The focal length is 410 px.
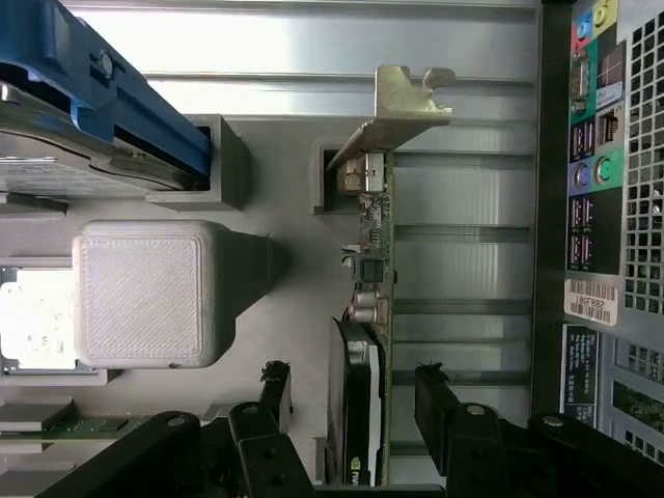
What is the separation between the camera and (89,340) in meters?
0.08

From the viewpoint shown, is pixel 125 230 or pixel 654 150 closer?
pixel 125 230

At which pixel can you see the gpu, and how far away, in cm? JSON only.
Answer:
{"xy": [365, 312], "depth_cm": 14.9}

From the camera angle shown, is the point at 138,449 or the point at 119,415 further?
the point at 119,415

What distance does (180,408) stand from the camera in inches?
8.56

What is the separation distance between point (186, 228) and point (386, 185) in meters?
0.08

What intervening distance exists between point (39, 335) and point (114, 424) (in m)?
0.06

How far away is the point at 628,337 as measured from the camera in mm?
162

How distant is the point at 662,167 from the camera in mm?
148

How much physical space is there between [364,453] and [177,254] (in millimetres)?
105

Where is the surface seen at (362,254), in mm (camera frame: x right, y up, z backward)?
(12, 0, -154)

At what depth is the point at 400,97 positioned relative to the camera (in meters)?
0.10

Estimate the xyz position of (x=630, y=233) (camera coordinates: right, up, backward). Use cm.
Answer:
(12.0, 0.8, -16.2)

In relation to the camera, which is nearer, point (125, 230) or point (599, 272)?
point (125, 230)

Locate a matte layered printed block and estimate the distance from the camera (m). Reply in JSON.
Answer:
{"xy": [145, 294], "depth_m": 0.075}

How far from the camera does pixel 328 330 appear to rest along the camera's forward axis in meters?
0.22

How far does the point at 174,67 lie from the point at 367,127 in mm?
163

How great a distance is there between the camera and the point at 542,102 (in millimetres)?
202

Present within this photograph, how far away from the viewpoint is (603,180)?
0.18 m
